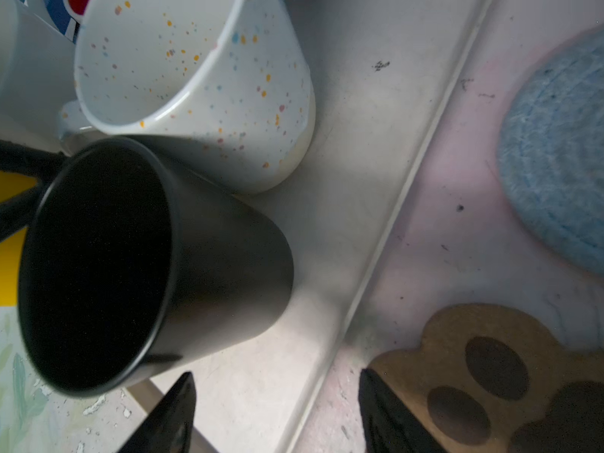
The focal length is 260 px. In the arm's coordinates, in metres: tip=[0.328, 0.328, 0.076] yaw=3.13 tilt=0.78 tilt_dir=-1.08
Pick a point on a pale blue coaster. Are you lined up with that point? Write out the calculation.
Pale blue coaster: pixel (564, 148)
Spot straight below the gripper: (314, 351)
Gap right in the picture ≈ 0.116 m
Gap up in the picture ≈ 0.088 m
Picture right, in the arm's axes = (cos(yaw), sin(yaw)) = (cos(3.13), sin(3.13)) = (-1.000, 0.012)
Picture up, in the arm's axes = (-sin(yaw), cos(yaw)) = (-0.012, -1.000)
Move = gap right × picture right + gap up × picture up = 0.116 × (-1.000, 0.012) + 0.088 × (-0.012, -1.000) = (-0.117, -0.087) m
Target = tip + move = (0.328, 0.328) + (-0.117, -0.087) = (0.211, 0.241) m
Distance to move = √((-0.117)² + (-0.087)²) = 0.146 m
Lined up (within 0.02 m)? 0.146 ≥ 0.02, so no
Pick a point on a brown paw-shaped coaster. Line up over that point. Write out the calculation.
Brown paw-shaped coaster: pixel (491, 383)
Spot straight below the gripper: (314, 351)
Gap right in the picture ≈ 0.079 m
Gap up in the picture ≈ -0.006 m
Picture right, in the arm's axes = (cos(yaw), sin(yaw)) = (cos(3.13), sin(3.13)) = (-1.000, 0.012)
Picture up, in the arm's axes = (-sin(yaw), cos(yaw)) = (-0.012, -1.000)
Move = gap right × picture right + gap up × picture up = 0.079 × (-1.000, 0.012) + (-0.006) × (-0.012, -1.000) = (-0.079, 0.007) m
Target = tip + move = (0.328, 0.328) + (-0.079, 0.007) = (0.249, 0.335) m
Distance to move = √((-0.079)² + 0.007²) = 0.079 m
Lined up before moving (within 0.02 m)? 0.079 ≥ 0.02, so no
